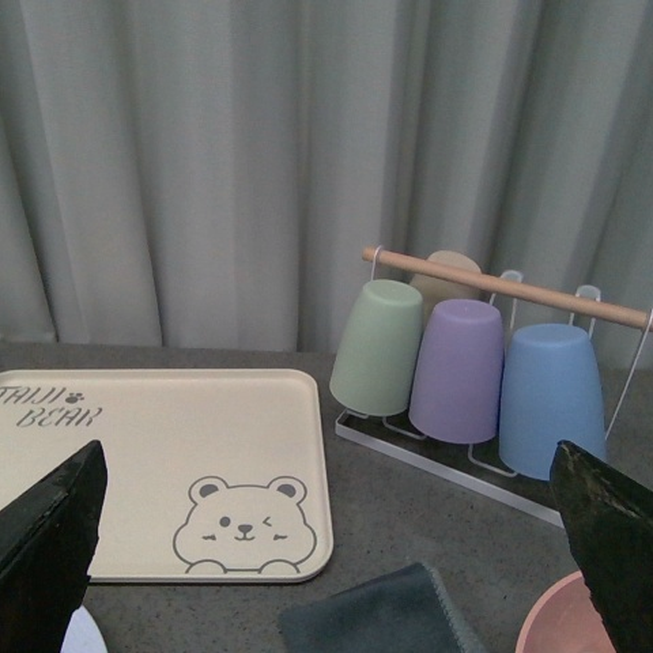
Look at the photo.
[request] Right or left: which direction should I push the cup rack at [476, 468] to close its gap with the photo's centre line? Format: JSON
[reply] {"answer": "left"}
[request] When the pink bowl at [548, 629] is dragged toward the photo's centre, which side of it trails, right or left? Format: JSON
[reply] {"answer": "right"}
